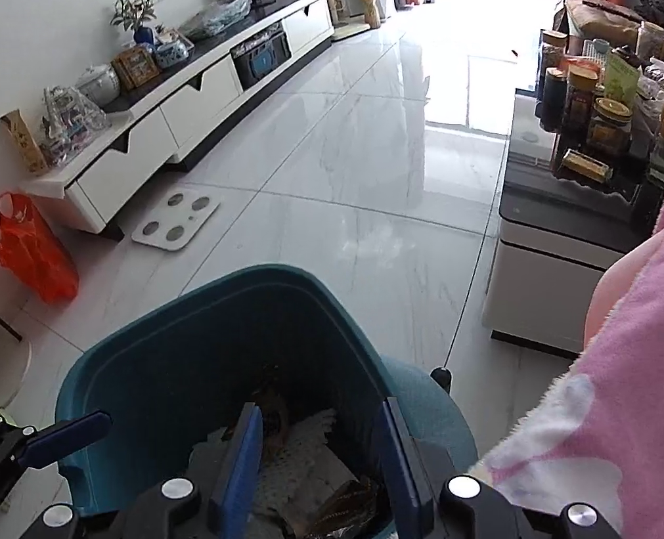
Next: point [414, 213] or point [499, 63], which is closer to the camera?
Options: point [499, 63] | point [414, 213]
Answer: point [414, 213]
What's the distance to point [101, 197] from the camera position?
Options: 1.29 m | 0.66 m | 2.54 m
Answer: 1.29 m
what depth is point [175, 319] at
Options: 0.13 m | 0.26 m
Answer: 0.26 m
